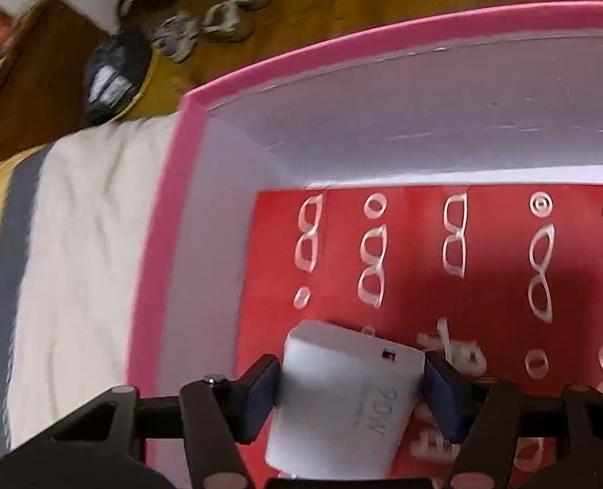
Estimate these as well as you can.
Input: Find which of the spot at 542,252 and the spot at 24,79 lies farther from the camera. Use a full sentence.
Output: Of the spot at 542,252 and the spot at 24,79, the one sitting further away is the spot at 24,79.
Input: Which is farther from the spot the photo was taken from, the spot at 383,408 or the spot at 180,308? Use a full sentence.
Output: Of the spot at 383,408 and the spot at 180,308, the camera is farther from the spot at 180,308.
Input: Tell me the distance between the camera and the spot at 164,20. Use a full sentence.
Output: Relative to the camera, the spot at 164,20 sits at a depth of 50.8 inches.
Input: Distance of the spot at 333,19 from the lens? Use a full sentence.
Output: Relative to the camera, the spot at 333,19 sits at a depth of 36.1 inches.
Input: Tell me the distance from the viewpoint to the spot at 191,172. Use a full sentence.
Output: The camera depth at the spot at 191,172 is 7.2 inches.
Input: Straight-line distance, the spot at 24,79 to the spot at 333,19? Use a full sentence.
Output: The direct distance between the spot at 24,79 and the spot at 333,19 works out to 28.8 inches.
